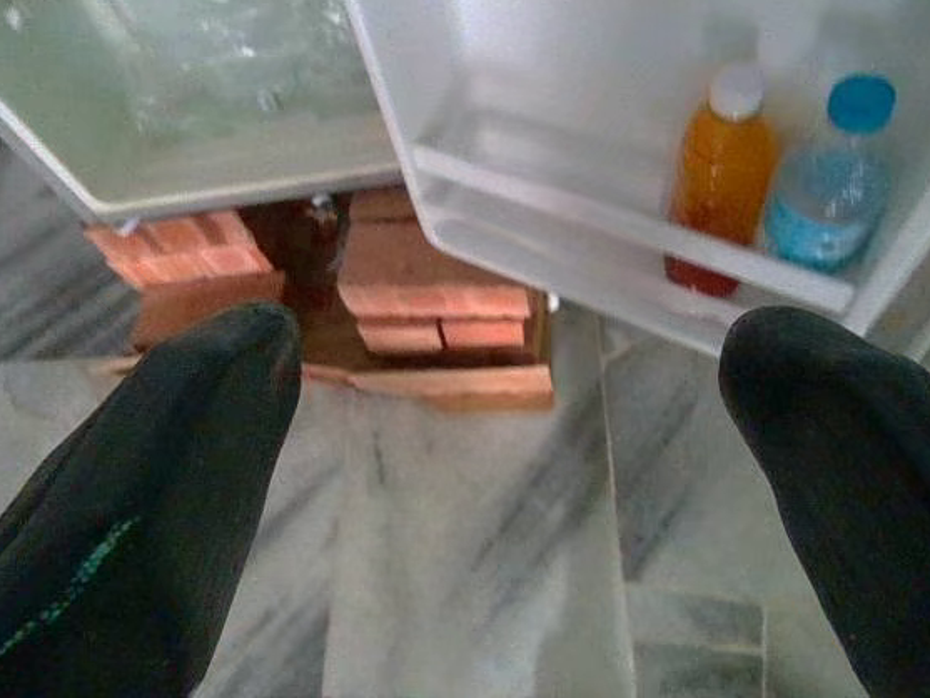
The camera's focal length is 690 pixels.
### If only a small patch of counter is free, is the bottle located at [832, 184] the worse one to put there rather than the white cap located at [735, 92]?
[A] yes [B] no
A

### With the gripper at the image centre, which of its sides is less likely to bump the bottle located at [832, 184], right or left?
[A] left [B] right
A

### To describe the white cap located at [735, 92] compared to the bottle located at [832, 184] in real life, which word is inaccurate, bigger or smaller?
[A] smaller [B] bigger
B

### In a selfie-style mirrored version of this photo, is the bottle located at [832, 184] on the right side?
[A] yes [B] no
B

